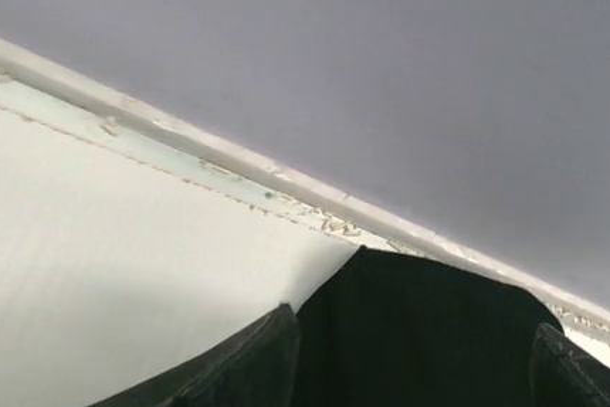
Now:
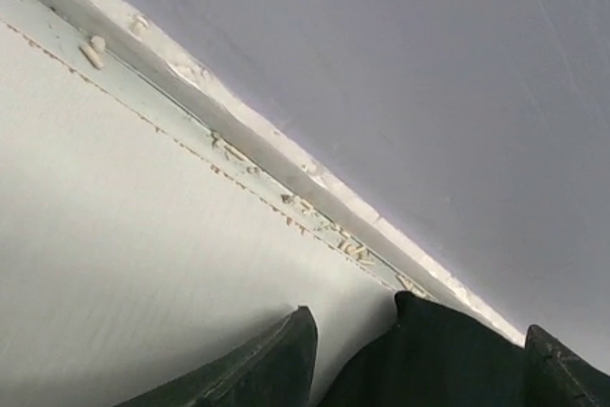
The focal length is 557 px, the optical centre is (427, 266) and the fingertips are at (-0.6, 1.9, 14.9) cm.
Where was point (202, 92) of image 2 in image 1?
[179, 134]
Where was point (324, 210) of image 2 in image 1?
[304, 199]
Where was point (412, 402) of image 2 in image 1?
[380, 332]
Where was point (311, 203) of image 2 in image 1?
[292, 195]
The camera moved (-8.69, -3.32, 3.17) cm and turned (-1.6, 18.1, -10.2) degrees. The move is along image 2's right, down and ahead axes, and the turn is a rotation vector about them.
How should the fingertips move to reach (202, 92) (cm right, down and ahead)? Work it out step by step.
In image 1: (179, 134)
Lens distortion: small
Corrected for the turn = (179, 134) rotated by (1.6, -18.1, 10.2) degrees = (-40, 16)
Disparity in x = -40 − 202 = -242 px
Pixels from centre = -40 − 427 = -467 px
Depth = (focal length × move right − pixels from centre × move ahead) ÷ disparity = (557 × (-8.69) − (-467) × 3.17) ÷ (-242) = (-4840.33 − (-1480.39)) ÷ (-242) = -3359.94 ÷ (-242) = 13.9 cm
Right of the camera = (x − centre x) × depth ÷ focal length = (202 − 427) × 13.9 ÷ 557 = -5.6 cm
Down from the camera = (y − centre y) × depth ÷ focal length = (92 − 266) × 13.9 ÷ 557 = -4.3 cm
Offset = (right, down, depth) − fingertips = (-5.6, -4.3, 13.9) − (-0.6, 1.9, 14.9) = (-5.0, -6.2, -1.0) cm
Between the fingers? no
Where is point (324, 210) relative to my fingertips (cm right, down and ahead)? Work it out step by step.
In image 1: (304, 199)
Lens distortion: small
Corrected for the turn = (304, 199) rotated by (1.6, -18.1, 10.2) degrees = (116, 133)
Disparity in x = 116 − 324 = -208 px
Pixels from centre = 116 − 427 = -311 px
Depth = (focal length × move right − pixels from centre × move ahead) ÷ disparity = (557 × (-8.69) − (-311) × 3.17) ÷ (-208) = (-4840.33 − (-985.87)) ÷ (-208) = -3854.46 ÷ (-208) = 18.5 cm
Right of the camera = (x − centre x) × depth ÷ focal length = (324 − 427) × 18.5 ÷ 557 = -3.4 cm
Down from the camera = (y − centre y) × depth ÷ focal length = (210 − 266) × 18.5 ÷ 557 = -1.9 cm
Offset = (right, down, depth) − fingertips = (-3.4, -1.9, 18.5) − (-0.6, 1.9, 14.9) = (-2.8, -3.8, 3.6) cm
Between the fingers? no
